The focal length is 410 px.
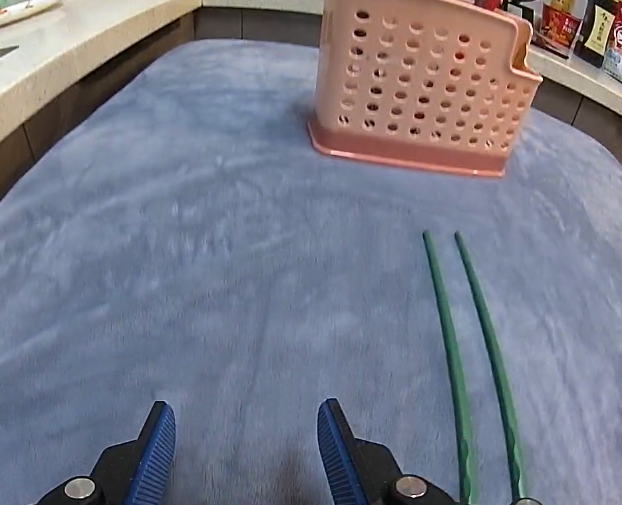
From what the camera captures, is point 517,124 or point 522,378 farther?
point 517,124

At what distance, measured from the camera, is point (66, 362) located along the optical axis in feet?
0.545

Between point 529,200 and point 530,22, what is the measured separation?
2.589ft

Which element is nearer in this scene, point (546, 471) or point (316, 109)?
point (546, 471)

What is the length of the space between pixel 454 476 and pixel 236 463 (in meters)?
0.100

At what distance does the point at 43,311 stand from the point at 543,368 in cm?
28.9

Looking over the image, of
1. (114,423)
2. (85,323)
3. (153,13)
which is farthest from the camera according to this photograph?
(153,13)

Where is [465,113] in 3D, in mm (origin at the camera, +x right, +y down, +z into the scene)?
(128, -114, 304)

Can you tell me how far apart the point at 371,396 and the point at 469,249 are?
0.140 metres

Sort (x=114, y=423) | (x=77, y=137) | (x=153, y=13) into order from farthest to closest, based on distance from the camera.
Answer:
(x=153, y=13) → (x=77, y=137) → (x=114, y=423)

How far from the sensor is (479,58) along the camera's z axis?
0.272 metres

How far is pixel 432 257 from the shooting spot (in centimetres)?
25.8

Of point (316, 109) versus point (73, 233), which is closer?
point (73, 233)

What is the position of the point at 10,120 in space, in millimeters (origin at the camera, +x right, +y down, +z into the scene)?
(-257, -129, 279)

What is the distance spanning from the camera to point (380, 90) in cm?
29.2

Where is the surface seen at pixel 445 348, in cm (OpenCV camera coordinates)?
(7.4, 5.0, 21.0)

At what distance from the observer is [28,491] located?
120mm

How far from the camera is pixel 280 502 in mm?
143

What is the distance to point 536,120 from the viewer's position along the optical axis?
0.512m

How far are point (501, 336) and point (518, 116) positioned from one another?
0.204 metres

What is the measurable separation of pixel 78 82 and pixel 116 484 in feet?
1.488

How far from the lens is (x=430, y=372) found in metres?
0.198

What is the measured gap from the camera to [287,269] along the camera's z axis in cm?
23.0
